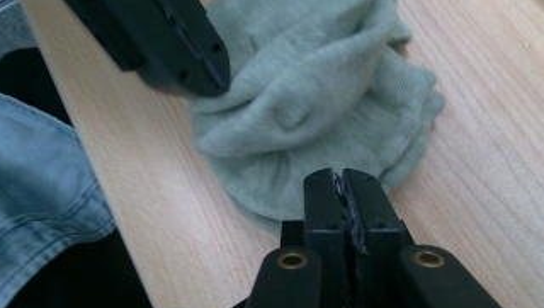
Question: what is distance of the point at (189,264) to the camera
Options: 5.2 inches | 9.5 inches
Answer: 5.2 inches

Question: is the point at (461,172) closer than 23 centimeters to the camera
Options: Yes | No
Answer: Yes

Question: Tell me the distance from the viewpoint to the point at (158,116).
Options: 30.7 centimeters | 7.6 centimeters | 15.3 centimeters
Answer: 15.3 centimeters

